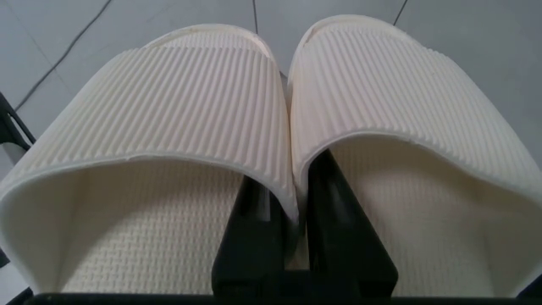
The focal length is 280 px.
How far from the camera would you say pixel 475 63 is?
0.343 m

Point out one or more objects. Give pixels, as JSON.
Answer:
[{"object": "cream slippers", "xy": [169, 110]}]

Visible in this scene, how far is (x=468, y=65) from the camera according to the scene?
346 mm
